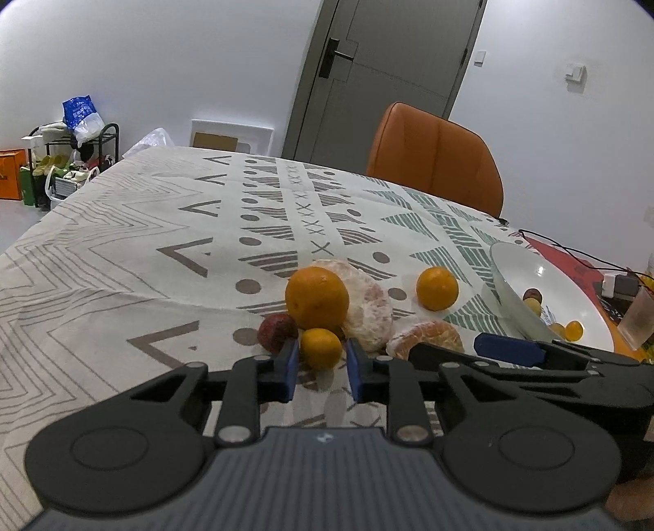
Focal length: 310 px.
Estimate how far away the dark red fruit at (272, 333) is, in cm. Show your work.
Real size ≈ 2.4 cm
Edge pixels: (260, 344), (292, 318)
Size in pixels = √((292 - 260)² + (344 - 318)²) = 41 px
Depth = focal length × real size / size in pixels = 310 × 2.4 / 41 = 18.1 cm
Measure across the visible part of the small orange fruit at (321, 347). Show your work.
Real size ≈ 2.6 cm
Edge pixels: (321, 328), (321, 371)
Size in pixels = 371 - 328 = 43 px
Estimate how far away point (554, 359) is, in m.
0.16
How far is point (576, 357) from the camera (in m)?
0.14
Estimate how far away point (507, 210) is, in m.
1.13
